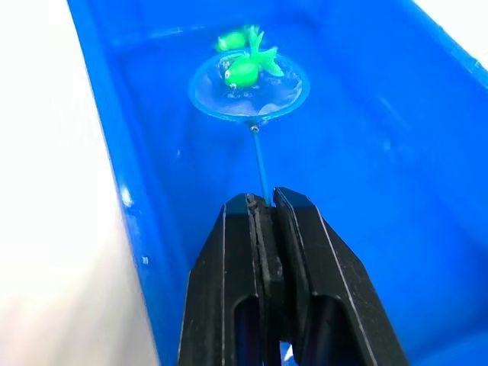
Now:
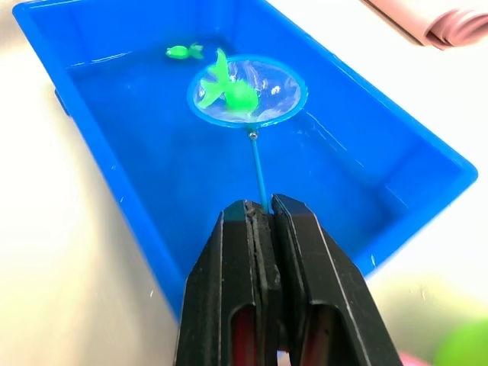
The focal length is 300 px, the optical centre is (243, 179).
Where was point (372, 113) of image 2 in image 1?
[476, 109]
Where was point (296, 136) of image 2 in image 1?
[368, 126]
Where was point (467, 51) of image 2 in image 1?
out of view
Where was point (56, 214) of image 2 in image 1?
[98, 192]
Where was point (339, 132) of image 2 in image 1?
[424, 127]
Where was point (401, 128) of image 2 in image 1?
out of view
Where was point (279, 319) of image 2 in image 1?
on the gripper
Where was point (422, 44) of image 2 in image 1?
out of view
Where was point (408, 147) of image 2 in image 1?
out of view
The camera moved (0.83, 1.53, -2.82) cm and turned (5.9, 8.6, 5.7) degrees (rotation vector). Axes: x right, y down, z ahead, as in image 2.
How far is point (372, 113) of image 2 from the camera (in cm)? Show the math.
Same point in image 1: (476, 109)
Lens distortion: too large to triangulate
Estimated depth ≈ 21.9 cm
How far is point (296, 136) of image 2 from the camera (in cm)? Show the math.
Same point in image 1: (368, 126)
Lens distortion: small
Without the rotation = (368, 126) rotated by (-5.9, -8.6, -5.7) degrees = (313, 150)
Parallax in x = 313 - 296 = 17 px
Pixels from centre = 313 - 243 = 70 px
Depth = (focal length × move right - pixels from centre × move ahead) / parallax = (300 × 0.83 - 70 × (-2.82)) / 17 = (249 - (-197.4)) / 17 = 446.4 / 17 = 26.3 cm
